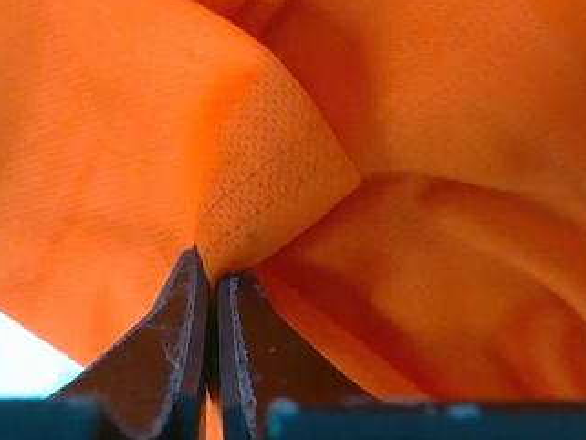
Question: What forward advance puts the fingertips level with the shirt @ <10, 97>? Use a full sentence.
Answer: Moving straight along its axis, the tool tip reaches the level of the shirt @ <10, 97> after 0.042 metres.

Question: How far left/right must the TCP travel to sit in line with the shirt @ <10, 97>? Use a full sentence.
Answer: Measured sideways from the fingers, the position of the shirt @ <10, 97> is 0.049 metres to the left.

